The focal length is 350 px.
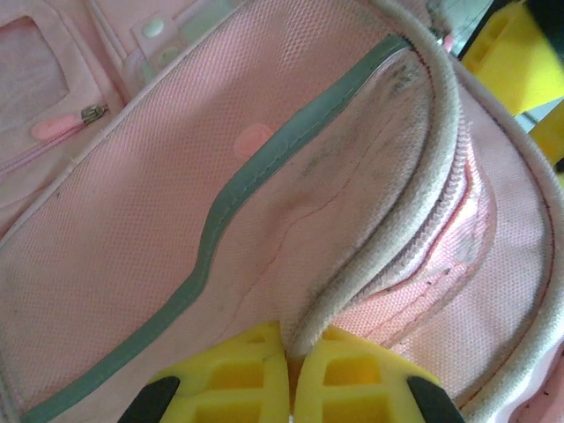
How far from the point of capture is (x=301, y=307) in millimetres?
76

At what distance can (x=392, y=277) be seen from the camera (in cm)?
7.7

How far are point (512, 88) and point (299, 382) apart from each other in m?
0.17

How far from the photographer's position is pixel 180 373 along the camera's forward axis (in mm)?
66

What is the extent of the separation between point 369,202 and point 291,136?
4.6 cm

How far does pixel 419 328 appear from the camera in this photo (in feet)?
0.29

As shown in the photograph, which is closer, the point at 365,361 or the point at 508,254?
the point at 365,361

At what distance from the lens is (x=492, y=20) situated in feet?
0.53

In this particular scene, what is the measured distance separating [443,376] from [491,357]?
1.3 cm

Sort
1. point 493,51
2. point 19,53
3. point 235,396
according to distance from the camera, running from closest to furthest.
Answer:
point 235,396 < point 493,51 < point 19,53

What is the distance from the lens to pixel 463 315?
0.09 m

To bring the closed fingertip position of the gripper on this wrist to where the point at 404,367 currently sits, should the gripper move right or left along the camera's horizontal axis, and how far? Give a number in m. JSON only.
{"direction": "right", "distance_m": 0.023}

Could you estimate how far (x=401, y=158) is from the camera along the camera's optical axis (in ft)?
0.25

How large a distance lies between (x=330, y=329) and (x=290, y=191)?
0.154 ft

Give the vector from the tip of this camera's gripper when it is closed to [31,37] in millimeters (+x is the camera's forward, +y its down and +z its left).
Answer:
(131, -149, 164)

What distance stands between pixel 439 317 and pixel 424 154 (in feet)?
0.14

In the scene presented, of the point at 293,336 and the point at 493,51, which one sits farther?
the point at 493,51

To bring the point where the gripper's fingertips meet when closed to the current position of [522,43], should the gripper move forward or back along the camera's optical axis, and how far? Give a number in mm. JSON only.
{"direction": "forward", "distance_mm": 62}

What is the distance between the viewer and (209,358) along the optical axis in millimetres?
72

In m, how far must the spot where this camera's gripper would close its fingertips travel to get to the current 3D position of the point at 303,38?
0.10

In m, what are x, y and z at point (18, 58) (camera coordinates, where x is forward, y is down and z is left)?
(0.223, -0.100, 0.169)

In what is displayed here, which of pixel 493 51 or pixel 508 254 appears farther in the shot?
pixel 493 51

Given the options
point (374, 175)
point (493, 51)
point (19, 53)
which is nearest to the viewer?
point (374, 175)

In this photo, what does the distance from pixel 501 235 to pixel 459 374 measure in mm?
38

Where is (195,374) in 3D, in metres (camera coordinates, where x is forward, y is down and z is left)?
(0.066, 0.031, 0.016)

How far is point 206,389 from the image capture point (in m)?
0.06

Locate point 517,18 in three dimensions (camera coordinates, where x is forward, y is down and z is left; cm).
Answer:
(15.1, -8.5, -10.4)
